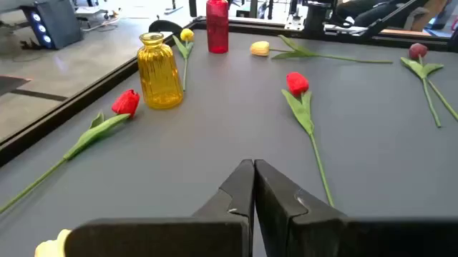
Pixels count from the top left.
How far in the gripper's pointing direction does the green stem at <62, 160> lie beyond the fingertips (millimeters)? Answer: ~157 millimeters.
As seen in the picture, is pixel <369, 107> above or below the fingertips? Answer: Above.
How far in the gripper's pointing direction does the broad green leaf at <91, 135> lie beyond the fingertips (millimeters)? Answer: ~191 millimeters.
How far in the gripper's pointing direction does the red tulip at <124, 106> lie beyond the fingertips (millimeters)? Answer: ~238 millimeters.
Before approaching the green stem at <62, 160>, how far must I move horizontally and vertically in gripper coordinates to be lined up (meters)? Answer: Left by 0.22 meters, down by 0.08 meters.
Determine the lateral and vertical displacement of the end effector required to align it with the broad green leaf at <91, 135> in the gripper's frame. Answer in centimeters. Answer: Left by 20 centimeters, down by 6 centimeters.
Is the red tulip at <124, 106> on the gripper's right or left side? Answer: Left.
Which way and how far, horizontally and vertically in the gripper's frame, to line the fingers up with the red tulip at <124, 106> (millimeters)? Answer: Left by 169 millimeters, down by 27 millimeters.
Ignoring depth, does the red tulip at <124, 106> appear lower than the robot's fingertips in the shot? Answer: No.
